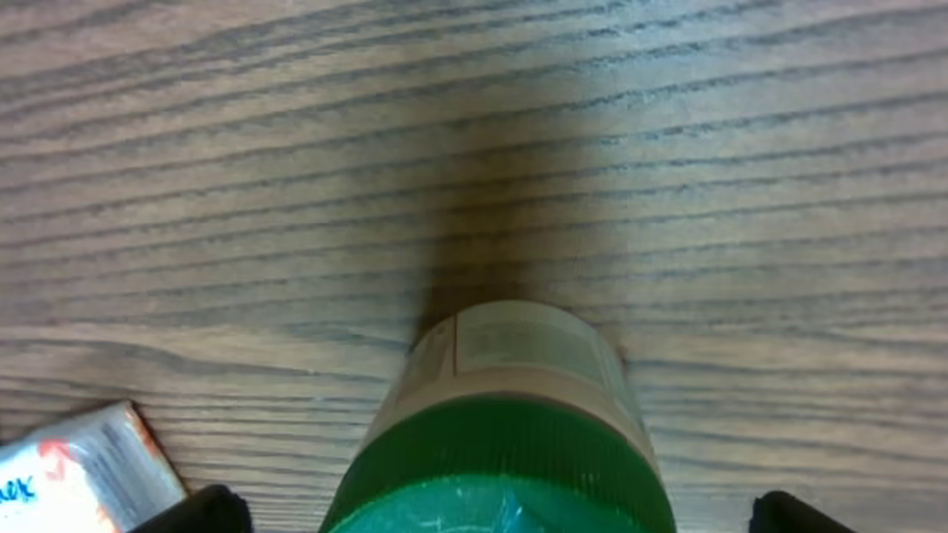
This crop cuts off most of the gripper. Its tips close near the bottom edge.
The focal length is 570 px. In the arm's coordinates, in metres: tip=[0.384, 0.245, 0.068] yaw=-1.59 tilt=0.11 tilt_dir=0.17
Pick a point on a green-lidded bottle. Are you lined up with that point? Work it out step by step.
Green-lidded bottle: pixel (499, 528)
Where the gripper would land: (509, 518)
Error right in the picture: about -0.001 m
Error up in the picture: about 0.009 m
Picture right, in the arm's axes = (cos(yaw), sin(yaw)) = (cos(-1.59), sin(-1.59)) = (-0.019, -1.000)
Picture up, in the arm's axes = (-sin(yaw), cos(yaw)) = (1.000, -0.019)
Move = error right * picture right + error up * picture up = -0.001 * (-0.019, -1.000) + 0.009 * (1.000, -0.019) = (0.009, 0.001) m
New position = tip + move = (0.384, 0.245) + (0.009, 0.001) = (0.393, 0.246) m
Distance to move = sqrt(0.009^2 + 0.001^2) = 0.009 m
Lined up (within 0.02 m)? 0.009 < 0.02, so yes
